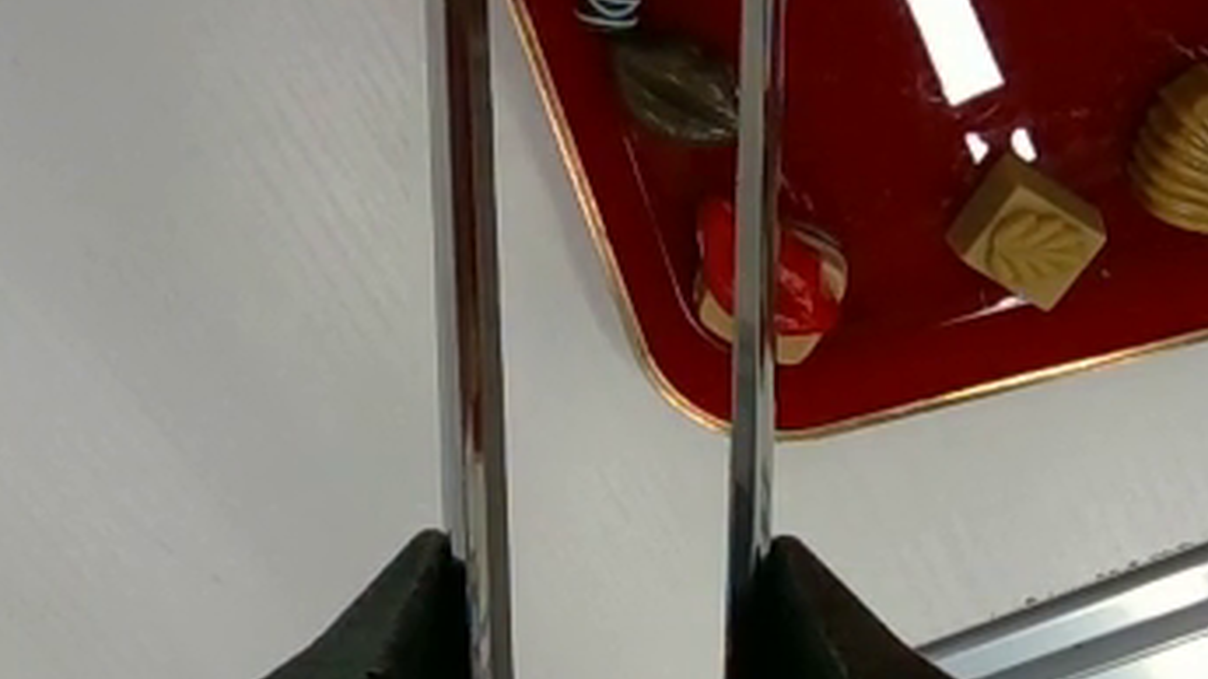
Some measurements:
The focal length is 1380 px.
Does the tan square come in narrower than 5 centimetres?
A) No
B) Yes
B
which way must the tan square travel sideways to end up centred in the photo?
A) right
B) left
B
